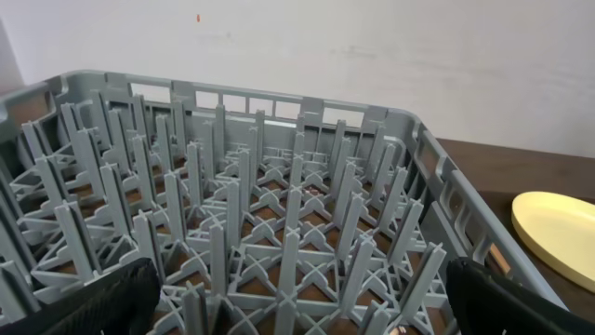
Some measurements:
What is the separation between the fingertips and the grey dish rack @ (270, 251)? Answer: 209mm
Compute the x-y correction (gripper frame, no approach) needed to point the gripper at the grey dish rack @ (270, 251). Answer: left: 29mm, down: 132mm
